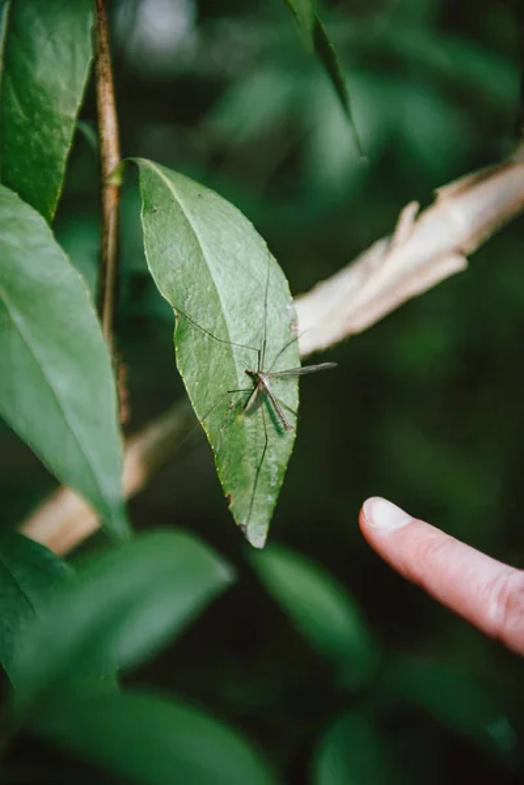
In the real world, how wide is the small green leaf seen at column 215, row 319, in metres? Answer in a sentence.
The real-world width of the small green leaf seen at column 215, row 319 is close to 0.020 m.

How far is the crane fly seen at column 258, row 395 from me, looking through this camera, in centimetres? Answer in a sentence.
The range from the camera to the crane fly seen at column 258, row 395 is 14.9 cm.

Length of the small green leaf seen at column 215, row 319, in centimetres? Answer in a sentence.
End to end, the small green leaf seen at column 215, row 319 spans about 6.2 cm.

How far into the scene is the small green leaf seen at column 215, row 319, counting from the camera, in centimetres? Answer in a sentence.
In this image, the depth of the small green leaf seen at column 215, row 319 is roughly 14.3 cm.

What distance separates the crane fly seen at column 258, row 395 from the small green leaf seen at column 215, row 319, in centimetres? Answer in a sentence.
The real-world distance between the crane fly seen at column 258, row 395 and the small green leaf seen at column 215, row 319 is approximately 1.5 cm.

